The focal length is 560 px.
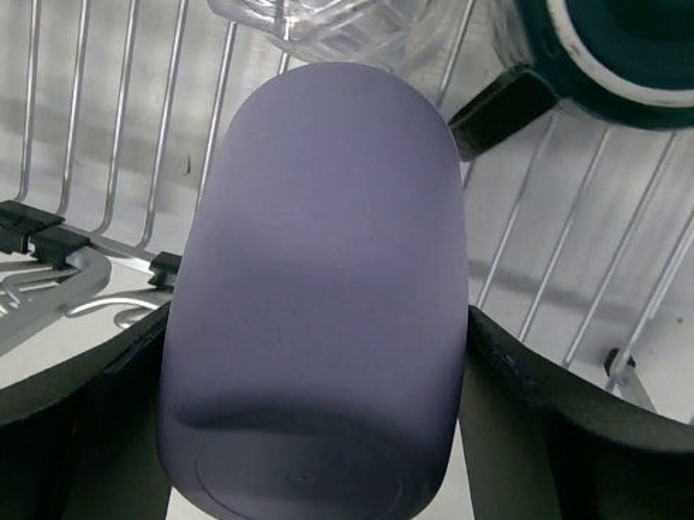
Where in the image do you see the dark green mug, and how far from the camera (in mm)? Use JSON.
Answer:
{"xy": [662, 4], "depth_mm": 133}

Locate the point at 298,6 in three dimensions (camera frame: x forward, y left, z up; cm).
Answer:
(15.0, 1.3, 7.0)

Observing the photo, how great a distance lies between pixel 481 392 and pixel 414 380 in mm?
21

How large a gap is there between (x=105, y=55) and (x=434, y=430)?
0.284 m

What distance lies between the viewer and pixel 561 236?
0.284m

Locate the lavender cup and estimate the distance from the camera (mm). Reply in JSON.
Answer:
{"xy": [315, 331], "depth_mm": 96}

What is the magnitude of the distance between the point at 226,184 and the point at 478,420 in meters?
0.073

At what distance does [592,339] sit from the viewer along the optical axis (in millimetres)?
301

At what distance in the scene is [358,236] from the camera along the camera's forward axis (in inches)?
4.18

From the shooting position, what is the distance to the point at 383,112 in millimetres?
134

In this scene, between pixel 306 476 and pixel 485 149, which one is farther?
pixel 485 149

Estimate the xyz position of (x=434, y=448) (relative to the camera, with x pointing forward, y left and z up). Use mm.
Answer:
(99, -16, -34)

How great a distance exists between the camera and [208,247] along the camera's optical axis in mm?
111

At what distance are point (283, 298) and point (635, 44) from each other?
0.361ft

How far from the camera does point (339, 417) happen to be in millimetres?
93

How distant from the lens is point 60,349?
37.3cm

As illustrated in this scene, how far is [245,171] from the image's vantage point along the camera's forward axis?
0.119 meters

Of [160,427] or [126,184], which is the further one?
[126,184]

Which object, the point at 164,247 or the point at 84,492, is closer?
the point at 84,492
